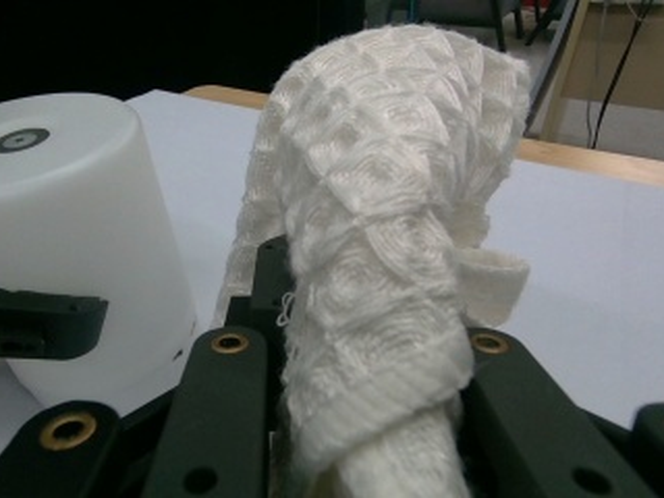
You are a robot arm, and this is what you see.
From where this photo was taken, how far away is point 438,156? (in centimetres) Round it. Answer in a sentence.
Looking through the camera, point 438,156 is about 7 centimetres away.
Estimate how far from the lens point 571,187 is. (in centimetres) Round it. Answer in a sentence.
The depth of point 571,187 is 35 centimetres.
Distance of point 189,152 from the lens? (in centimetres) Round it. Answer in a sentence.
The estimated depth of point 189,152 from the camera is 41 centimetres.
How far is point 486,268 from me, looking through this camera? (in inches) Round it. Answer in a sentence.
Point 486,268 appears at a camera distance of 4 inches.
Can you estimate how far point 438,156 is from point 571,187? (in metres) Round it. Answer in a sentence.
The straight-line distance between point 571,187 and point 438,156 is 0.32 metres.
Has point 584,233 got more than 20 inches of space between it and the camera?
No
